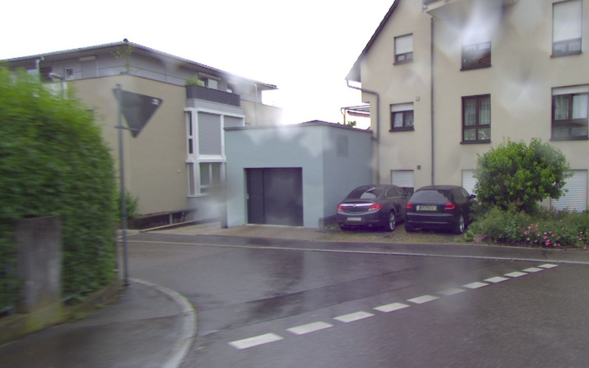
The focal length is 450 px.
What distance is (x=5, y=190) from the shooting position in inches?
179

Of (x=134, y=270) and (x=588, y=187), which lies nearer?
(x=134, y=270)

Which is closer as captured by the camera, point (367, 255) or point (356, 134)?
point (367, 255)

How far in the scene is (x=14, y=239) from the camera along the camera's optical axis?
468 centimetres

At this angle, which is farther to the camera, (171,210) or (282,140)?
(171,210)

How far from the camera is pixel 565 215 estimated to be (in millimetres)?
12612

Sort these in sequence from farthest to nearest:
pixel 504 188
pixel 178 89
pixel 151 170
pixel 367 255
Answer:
pixel 178 89 → pixel 151 170 → pixel 504 188 → pixel 367 255

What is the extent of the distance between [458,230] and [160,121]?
642 inches

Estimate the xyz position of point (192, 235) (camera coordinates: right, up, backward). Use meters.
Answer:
(-3.36, -1.68, -15.32)

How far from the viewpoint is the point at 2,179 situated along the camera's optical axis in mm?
4489

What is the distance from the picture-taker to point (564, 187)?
48.0 ft

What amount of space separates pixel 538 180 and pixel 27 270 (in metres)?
12.0

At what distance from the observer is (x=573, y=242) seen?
1070cm

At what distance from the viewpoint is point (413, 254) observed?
34.9 ft

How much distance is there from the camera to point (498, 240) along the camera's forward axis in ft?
37.0

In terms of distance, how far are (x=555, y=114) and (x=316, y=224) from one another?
29.9 feet

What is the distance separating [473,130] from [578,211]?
5.89 m

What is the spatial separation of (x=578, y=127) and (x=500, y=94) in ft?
9.38

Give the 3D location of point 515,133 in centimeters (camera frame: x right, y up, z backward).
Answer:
(803, 179, -1556)

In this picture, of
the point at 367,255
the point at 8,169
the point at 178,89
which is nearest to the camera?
the point at 8,169

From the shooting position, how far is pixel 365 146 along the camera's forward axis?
18995 millimetres

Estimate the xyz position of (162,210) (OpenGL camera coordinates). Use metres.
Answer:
(-6.70, -1.29, -23.58)

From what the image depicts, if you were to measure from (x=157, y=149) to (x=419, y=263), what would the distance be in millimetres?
17341
